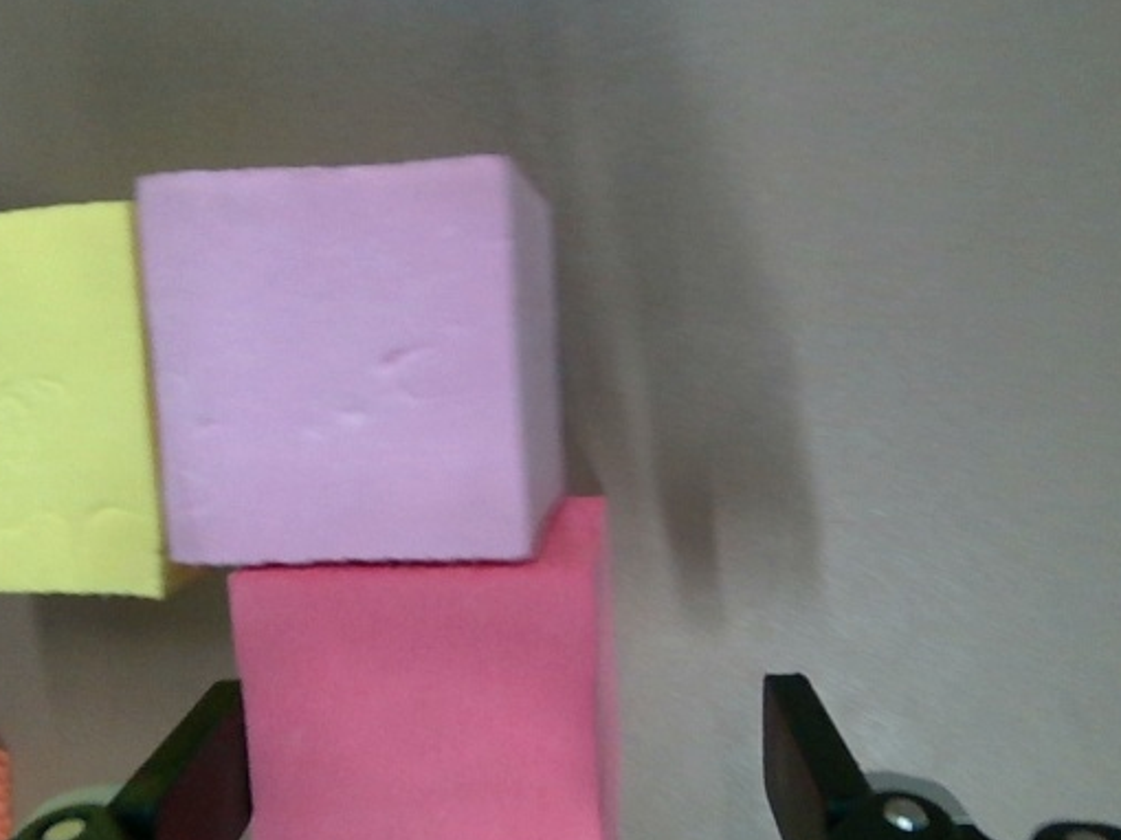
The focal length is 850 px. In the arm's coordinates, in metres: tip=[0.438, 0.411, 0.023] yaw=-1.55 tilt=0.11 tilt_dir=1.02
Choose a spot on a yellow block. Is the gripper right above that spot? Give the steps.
Yellow block: at (5, 385)
Where the gripper would land: (514, 687)
Offset right in the image ≈ -0.079 m
Offset up in the image ≈ 0.061 m
Image right, in the arm's axes = (cos(yaw), sin(yaw)) = (cos(-1.55), sin(-1.55)) = (0.021, -1.000)
Image up, in the arm's axes = (-sin(yaw), cos(yaw)) = (1.000, 0.021)
Move = offset right · image right + offset up · image up = -0.079 · (0.021, -1.000) + 0.061 · (1.000, 0.021) = (0.059, 0.080) m
New position = tip + move = (0.438, 0.411) + (0.059, 0.080) = (0.497, 0.491) m
Length of the move = √(0.059² + 0.080²) = 0.099 m
Lined up (within 0.02 m)? 0.099 ≥ 0.02, so no
